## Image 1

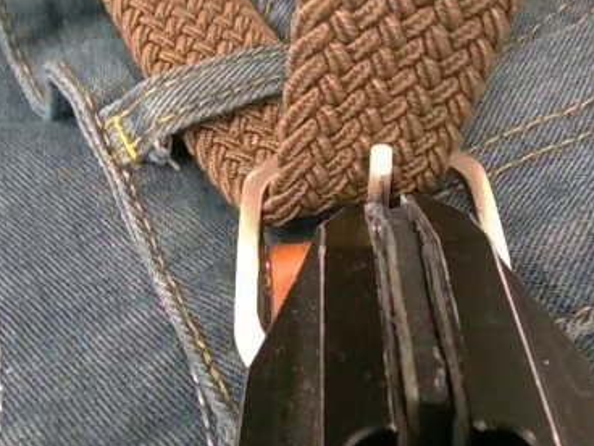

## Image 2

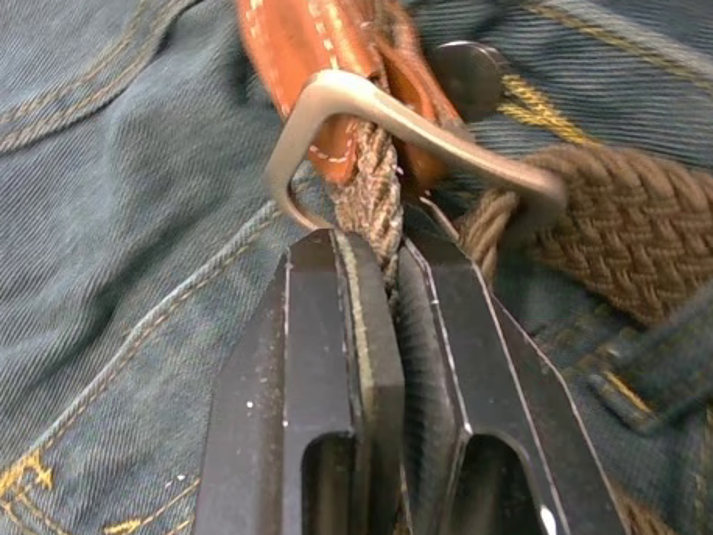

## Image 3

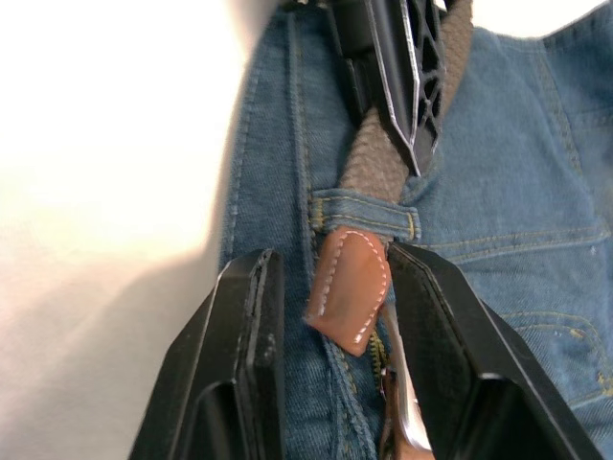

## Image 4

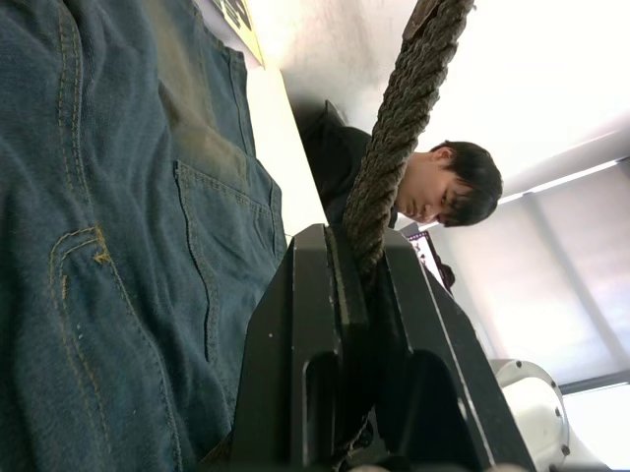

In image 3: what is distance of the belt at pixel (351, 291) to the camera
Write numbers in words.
ten centimetres
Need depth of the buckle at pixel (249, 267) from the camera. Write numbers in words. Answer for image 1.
nine centimetres
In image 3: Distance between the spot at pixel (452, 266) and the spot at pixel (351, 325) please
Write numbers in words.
three centimetres
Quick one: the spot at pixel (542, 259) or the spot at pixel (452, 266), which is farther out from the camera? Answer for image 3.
the spot at pixel (542, 259)
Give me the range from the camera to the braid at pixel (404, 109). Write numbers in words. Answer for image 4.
seven centimetres
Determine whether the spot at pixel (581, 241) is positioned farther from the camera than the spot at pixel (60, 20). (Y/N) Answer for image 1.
N
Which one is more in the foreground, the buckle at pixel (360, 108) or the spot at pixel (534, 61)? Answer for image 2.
the buckle at pixel (360, 108)
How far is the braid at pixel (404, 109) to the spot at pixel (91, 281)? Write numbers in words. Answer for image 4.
sixteen centimetres
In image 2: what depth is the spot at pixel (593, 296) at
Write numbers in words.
eleven centimetres
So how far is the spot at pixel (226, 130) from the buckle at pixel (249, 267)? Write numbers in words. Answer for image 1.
four centimetres
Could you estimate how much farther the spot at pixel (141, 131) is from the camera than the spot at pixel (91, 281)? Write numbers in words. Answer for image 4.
seven centimetres
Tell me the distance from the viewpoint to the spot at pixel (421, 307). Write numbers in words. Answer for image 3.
seven centimetres
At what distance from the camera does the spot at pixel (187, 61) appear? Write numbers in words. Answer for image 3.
thirteen centimetres
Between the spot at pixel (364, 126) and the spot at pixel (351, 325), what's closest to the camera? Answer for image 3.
the spot at pixel (351, 325)
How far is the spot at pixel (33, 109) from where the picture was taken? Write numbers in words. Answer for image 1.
fifteen centimetres
